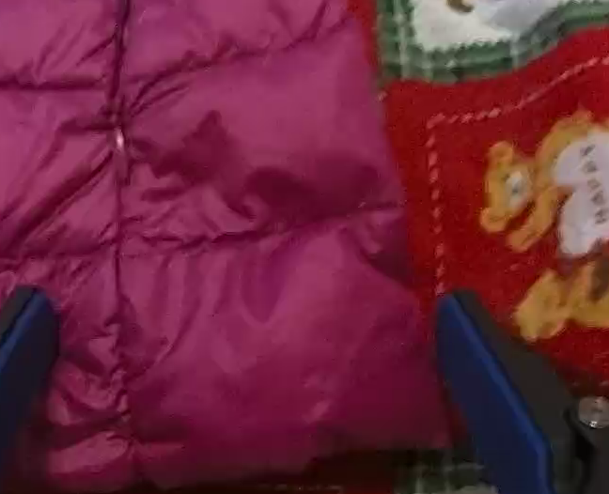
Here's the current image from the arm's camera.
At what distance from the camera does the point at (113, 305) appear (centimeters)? ~10.2 cm
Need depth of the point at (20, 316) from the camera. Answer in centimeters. ~9.3 cm
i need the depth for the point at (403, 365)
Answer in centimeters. ~10.5 cm
